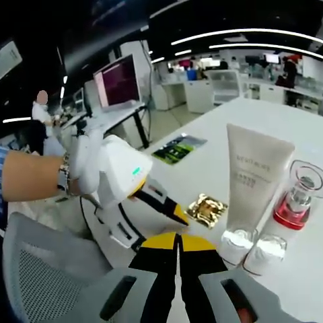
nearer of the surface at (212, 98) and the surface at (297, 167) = The surface at (297, 167)
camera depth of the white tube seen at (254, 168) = 101 millimetres
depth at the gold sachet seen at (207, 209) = 255 millimetres
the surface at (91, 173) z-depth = 103 millimetres
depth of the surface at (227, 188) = 282 millimetres
